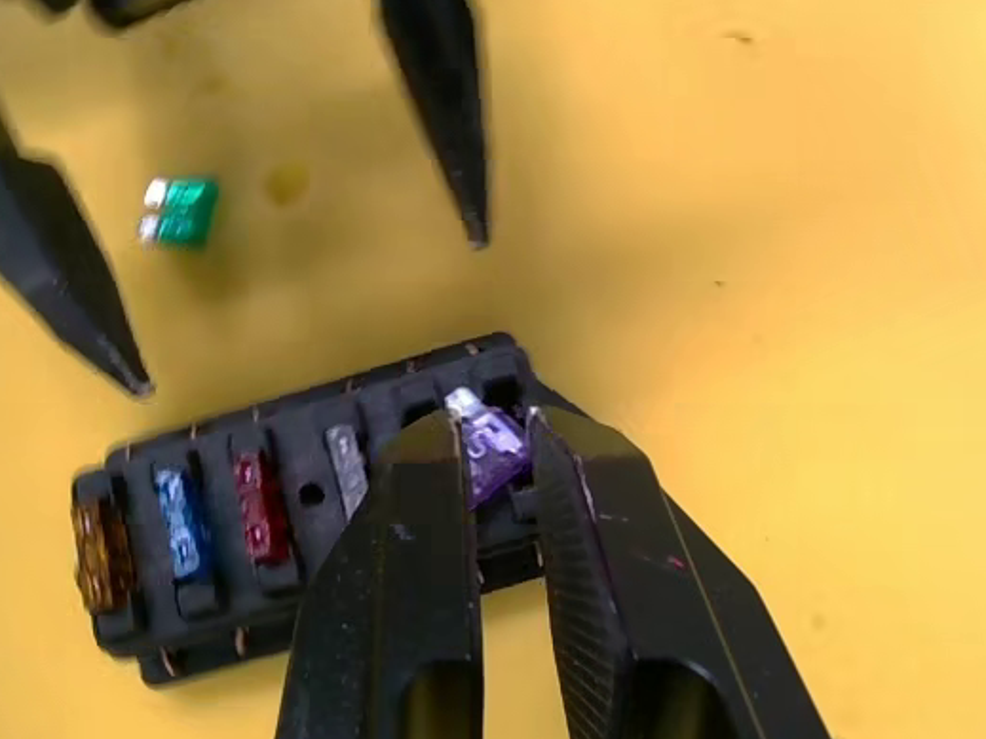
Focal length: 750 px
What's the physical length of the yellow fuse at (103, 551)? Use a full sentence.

At its longest, the yellow fuse at (103, 551) measures roughly 20 mm.

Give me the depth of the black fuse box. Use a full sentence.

The picture puts the black fuse box at a depth of 132 mm.

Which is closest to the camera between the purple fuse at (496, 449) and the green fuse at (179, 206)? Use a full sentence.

Looking at the purple fuse at (496, 449) and the green fuse at (179, 206), what sits nearer the lens is the purple fuse.

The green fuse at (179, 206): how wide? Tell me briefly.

The green fuse at (179, 206) is roughly 16 mm across.

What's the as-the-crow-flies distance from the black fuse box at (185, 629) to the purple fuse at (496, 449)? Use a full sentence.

distance from the black fuse box at (185, 629) to the purple fuse at (496, 449) is roughly 64 mm

